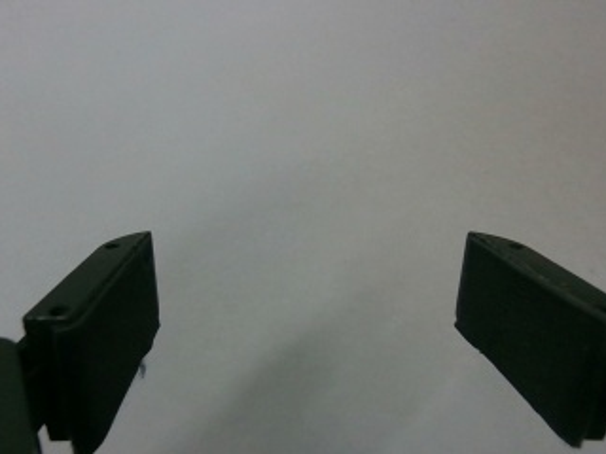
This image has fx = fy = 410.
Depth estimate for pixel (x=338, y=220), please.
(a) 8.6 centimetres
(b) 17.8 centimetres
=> (b)
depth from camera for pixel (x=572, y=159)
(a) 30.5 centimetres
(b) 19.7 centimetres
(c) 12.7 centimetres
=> (b)
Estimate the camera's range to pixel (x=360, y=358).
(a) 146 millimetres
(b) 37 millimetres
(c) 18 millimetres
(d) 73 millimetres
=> (a)
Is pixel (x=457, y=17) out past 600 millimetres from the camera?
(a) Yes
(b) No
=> (b)
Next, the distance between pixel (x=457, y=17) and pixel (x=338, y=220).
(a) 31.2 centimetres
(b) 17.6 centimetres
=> (b)
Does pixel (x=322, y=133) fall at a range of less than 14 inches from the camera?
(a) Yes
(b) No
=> (a)
